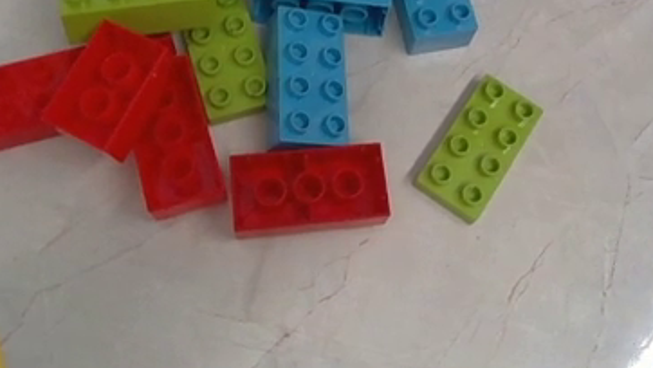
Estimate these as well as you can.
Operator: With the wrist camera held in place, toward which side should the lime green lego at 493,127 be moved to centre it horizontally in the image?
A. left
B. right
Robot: A
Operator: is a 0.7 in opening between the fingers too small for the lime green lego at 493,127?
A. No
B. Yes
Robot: B
